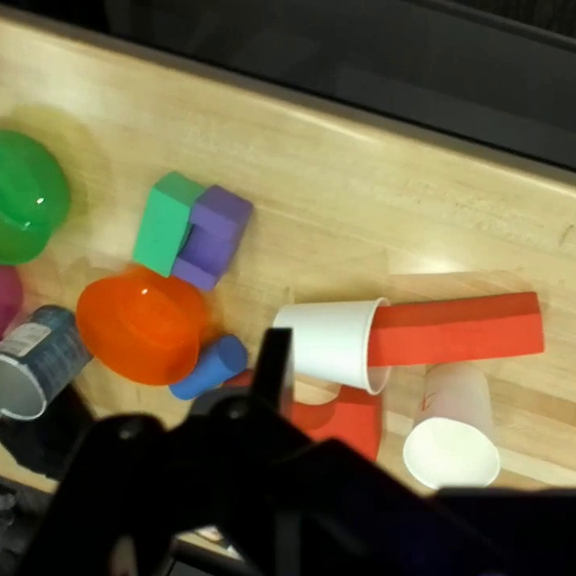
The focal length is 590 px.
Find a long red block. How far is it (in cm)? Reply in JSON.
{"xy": [474, 329], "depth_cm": 45.6}
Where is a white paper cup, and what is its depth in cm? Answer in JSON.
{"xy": [453, 458], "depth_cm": 46.9}
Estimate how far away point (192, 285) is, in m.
0.543
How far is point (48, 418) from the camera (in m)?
0.626
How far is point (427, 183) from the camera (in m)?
0.449
